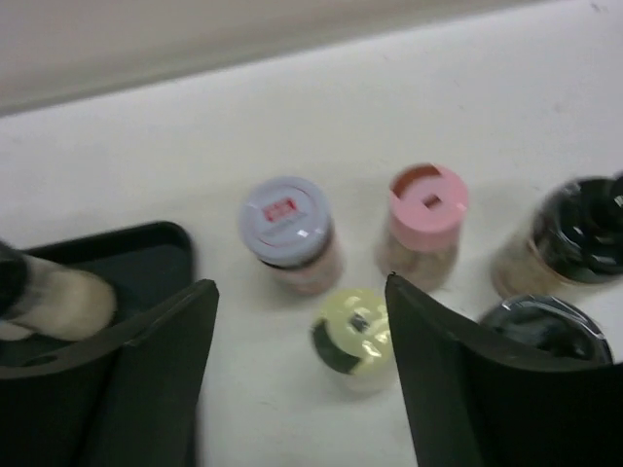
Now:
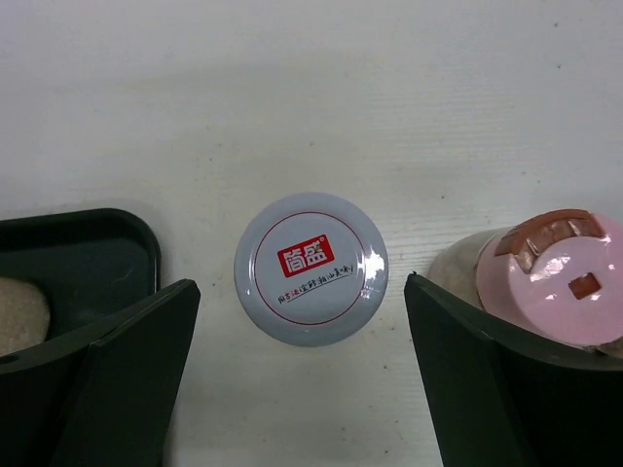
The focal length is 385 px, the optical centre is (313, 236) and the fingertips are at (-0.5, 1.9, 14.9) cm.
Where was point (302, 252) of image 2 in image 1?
[276, 207]
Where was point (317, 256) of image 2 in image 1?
[286, 208]
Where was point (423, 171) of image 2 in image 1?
[374, 181]
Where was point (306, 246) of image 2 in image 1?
[279, 203]
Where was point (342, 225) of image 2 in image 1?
[300, 191]
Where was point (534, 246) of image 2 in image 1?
[403, 184]
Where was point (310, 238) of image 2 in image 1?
[281, 199]
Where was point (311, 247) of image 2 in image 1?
[282, 204]
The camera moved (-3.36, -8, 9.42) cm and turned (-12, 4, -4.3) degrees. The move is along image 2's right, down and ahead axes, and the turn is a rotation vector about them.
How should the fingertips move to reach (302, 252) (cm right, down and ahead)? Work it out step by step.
In image 1: (276, 207)
Lens distortion: small
Corrected for the turn = (276, 207) rotated by (12, -4, 4.3) degrees = (252, 119)
Shift in y = 119 - 252 = -133 px
Pixels from centre = 119 - 236 = -117 px
Depth = (focal length × move down - pixels from centre × move ahead) / shift = (385 × (-8) - (-117) × 9.42) / (-133) = (-3080 - (-1102.14)) / (-133) = -1977.86 / (-133) = 14.9 cm
Right of the camera = (x - centre x) × depth / focal length = (302 - 313) × 14.9 / 385 = -0.4 cm
Down from the camera = (y - centre y) × depth / focal length = (252 - 236) × 14.9 / 385 = 0.6 cm
Offset = (right, down, depth) - fingertips = (-0.4, 0.6, 14.9) - (-0.5, 1.9, 14.9) = (0.1, -1.3, 0.0) cm
Is that point where the fingertips would close? maybe
